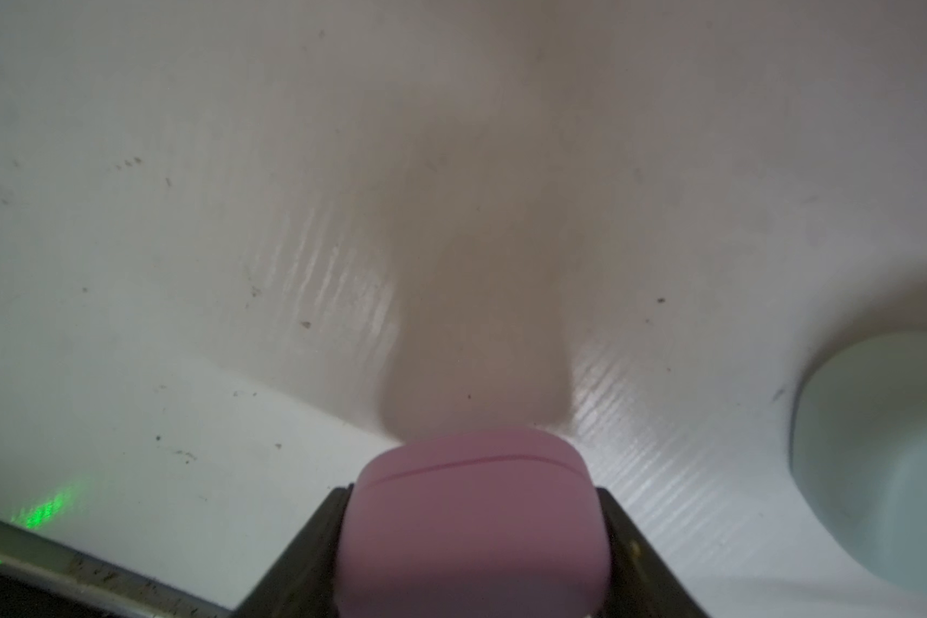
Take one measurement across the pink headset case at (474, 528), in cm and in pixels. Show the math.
True span ≈ 5.2 cm
Opposite edges: (342, 528), (604, 528)
Span in the image = 604 − 342 = 262 px
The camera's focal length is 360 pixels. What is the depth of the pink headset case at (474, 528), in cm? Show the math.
Depth = focal length × true span / span in the image = 360 × 5.2 / 262 = 7.1 cm
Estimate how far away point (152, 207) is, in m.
0.092
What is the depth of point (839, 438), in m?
0.089
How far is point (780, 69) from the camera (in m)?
0.072
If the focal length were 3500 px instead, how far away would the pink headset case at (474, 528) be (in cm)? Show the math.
Depth = focal length × true span / span in the image = 3500 × 5.2 / 262 = 69.5 cm
